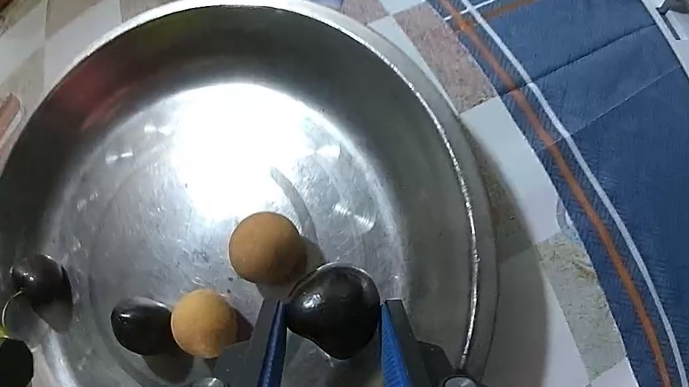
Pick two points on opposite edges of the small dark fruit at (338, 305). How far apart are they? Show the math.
Physical size ~ 2.7 cm
Edge pixels: (313, 343), (362, 270)
Size in pixels = sqrt((362 - 313)**2 + (343 - 270)**2) = 88 px
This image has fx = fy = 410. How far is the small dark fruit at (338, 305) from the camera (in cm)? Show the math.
Depth = focal length * physical size / size in pixels = 410 * 2.7 / 88 = 12.6 cm
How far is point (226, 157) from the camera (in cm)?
17.7
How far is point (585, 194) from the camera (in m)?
0.146
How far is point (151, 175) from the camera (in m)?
0.182
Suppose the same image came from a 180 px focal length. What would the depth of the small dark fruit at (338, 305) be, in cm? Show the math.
Depth = focal length * physical size / size in pixels = 180 * 2.7 / 88 = 5.5 cm
